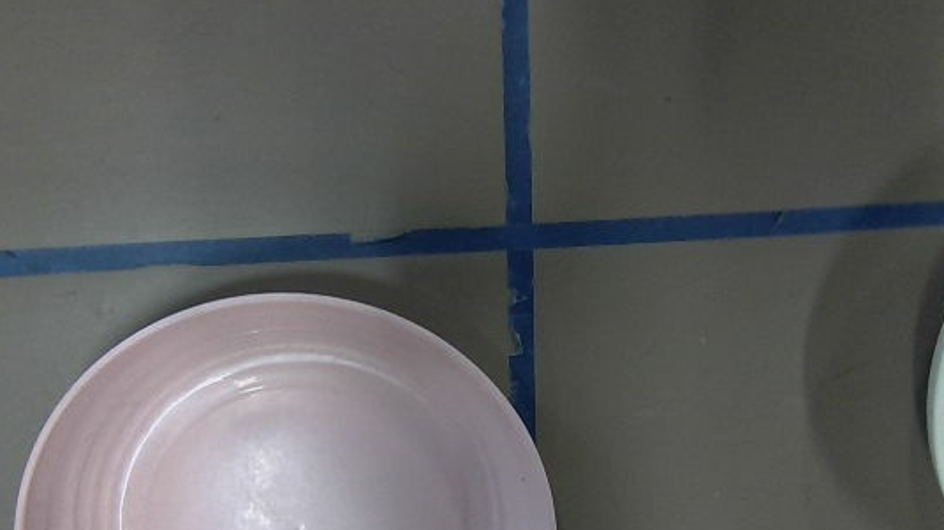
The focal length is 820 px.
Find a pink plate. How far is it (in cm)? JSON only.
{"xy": [296, 453], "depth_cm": 32.4}
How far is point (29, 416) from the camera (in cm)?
32.1
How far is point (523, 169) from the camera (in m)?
0.31
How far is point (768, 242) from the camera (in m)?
0.32
